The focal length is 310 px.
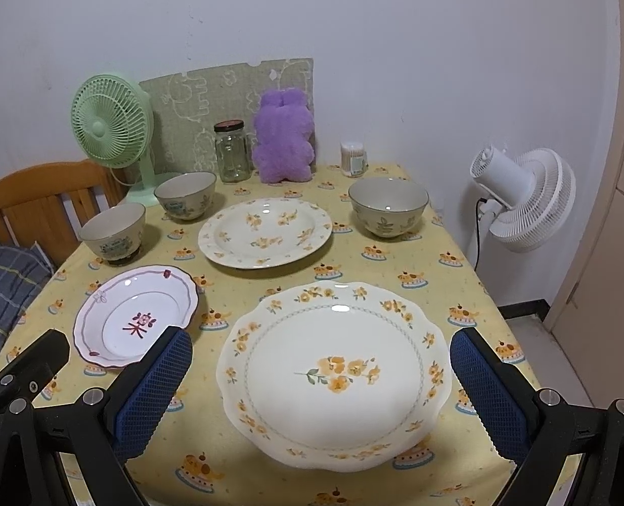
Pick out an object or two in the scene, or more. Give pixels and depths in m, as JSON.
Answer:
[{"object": "scalloped yellow-flower plate", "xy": [334, 375], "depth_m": 0.284}, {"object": "yellow tablecloth", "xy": [454, 279], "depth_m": 0.394}]

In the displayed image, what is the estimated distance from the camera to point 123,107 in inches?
18.61

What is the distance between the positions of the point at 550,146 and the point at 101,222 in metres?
1.201

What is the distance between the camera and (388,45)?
608 millimetres

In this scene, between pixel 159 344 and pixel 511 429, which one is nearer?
pixel 511 429

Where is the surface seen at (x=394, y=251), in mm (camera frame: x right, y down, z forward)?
(123, -1, 455)

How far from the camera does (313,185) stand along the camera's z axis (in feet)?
2.191

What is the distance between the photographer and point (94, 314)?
0.332 metres

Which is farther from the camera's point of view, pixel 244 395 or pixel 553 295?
pixel 553 295

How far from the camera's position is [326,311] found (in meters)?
0.343

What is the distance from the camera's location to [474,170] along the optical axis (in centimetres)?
67.0

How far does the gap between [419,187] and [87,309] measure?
531 mm

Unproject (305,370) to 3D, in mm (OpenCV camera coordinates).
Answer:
(-7, 115, 290)

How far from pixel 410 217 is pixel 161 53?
2.311 ft

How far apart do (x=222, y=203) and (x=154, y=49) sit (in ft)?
1.502

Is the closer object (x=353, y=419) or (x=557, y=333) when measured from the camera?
(x=353, y=419)

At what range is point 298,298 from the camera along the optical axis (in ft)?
1.131

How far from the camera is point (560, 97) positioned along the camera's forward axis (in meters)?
0.639
